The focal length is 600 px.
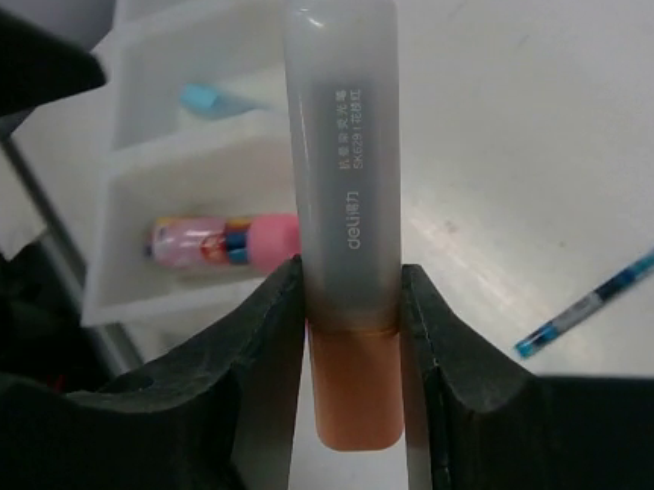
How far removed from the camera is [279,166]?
1.452 ft

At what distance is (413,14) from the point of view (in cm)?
47.7

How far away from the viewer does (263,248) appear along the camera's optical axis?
16.60 inches

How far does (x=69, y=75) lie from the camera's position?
23.8 cm

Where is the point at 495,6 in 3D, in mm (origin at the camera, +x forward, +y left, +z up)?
(446, -132, 187)

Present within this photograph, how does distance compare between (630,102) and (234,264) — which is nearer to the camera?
(630,102)

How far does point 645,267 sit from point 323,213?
29.2cm

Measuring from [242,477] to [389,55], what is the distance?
82 millimetres

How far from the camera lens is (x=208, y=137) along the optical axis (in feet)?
1.391

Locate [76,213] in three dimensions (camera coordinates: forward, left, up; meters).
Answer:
(0.572, 0.232, 0.031)

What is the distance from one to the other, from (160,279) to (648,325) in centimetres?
35.0

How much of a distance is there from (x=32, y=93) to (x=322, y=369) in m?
0.174

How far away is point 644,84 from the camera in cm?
38.0

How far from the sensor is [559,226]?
1.245 ft

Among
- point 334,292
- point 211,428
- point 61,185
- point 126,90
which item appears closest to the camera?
point 211,428

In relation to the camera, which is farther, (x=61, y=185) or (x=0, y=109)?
(x=61, y=185)

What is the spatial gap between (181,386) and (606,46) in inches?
16.54

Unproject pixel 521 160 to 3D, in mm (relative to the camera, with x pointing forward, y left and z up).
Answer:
(403, -136, 59)

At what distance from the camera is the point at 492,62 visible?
1.423 feet

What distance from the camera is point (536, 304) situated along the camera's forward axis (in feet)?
1.223

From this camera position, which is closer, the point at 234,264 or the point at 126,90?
the point at 234,264

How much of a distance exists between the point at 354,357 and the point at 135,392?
0.079 m

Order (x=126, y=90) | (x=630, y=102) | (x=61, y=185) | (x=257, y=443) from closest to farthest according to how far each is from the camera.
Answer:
1. (x=257, y=443)
2. (x=630, y=102)
3. (x=126, y=90)
4. (x=61, y=185)
